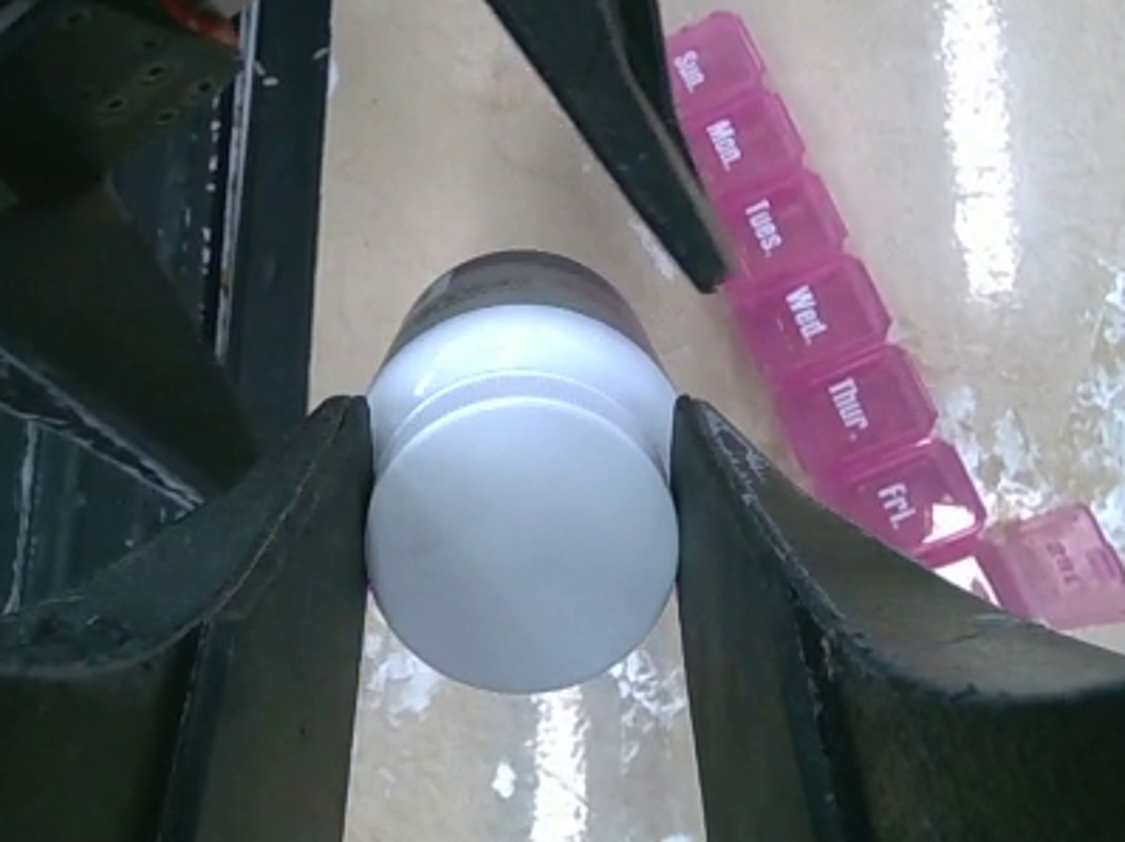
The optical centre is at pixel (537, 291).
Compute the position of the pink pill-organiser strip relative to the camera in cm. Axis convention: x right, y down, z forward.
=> (8.6, 3.0, 30.6)
